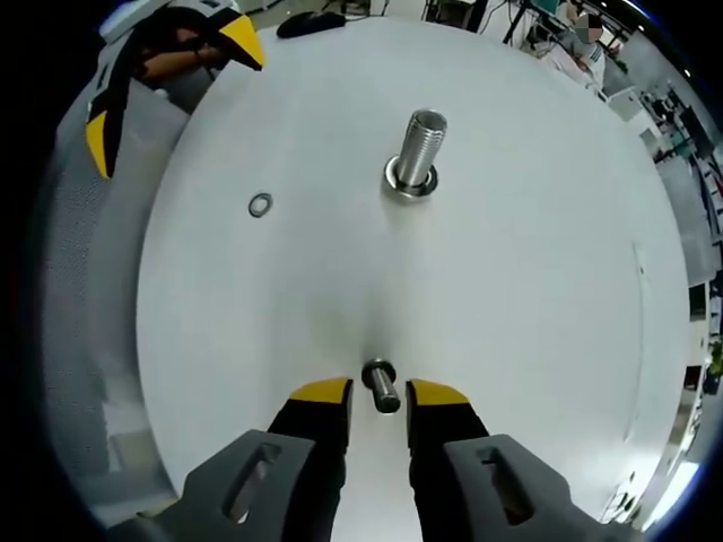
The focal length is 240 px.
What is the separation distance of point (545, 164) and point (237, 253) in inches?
11.24

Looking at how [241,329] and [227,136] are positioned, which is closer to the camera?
[241,329]

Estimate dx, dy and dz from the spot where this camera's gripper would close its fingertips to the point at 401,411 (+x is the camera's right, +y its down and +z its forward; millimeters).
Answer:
(15, 22, 5)

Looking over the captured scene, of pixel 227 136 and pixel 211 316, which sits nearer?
pixel 211 316

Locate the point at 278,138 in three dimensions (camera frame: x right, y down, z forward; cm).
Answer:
(-7.5, -11.3, 16.3)

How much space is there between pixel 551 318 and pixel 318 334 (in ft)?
0.568

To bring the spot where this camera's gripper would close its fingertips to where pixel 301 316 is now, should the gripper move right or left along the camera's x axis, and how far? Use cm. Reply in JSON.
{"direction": "left", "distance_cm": 4.6}

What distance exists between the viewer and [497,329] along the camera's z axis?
14.3 cm

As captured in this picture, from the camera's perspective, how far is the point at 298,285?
0.466 ft

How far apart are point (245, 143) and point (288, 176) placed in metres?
0.062

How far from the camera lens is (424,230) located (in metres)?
0.152

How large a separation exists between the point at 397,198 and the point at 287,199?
0.075 metres

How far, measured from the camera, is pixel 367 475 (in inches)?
4.73

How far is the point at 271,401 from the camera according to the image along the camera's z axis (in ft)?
0.418

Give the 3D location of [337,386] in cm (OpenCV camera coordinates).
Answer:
(-1.4, 4.7, 9.4)

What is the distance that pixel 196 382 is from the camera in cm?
12.5

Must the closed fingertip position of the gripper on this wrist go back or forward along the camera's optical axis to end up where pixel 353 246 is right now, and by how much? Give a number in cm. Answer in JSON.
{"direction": "forward", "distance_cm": 2.3}

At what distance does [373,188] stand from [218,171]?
130 mm

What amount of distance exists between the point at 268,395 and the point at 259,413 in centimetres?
1.6

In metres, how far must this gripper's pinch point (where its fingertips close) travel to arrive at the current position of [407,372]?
0.021

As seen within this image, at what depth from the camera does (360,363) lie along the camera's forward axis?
13.5 centimetres

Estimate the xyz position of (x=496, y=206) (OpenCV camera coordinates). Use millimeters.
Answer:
(97, -54, 160)

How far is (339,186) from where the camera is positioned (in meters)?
0.156

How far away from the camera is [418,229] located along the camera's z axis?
15.2 centimetres
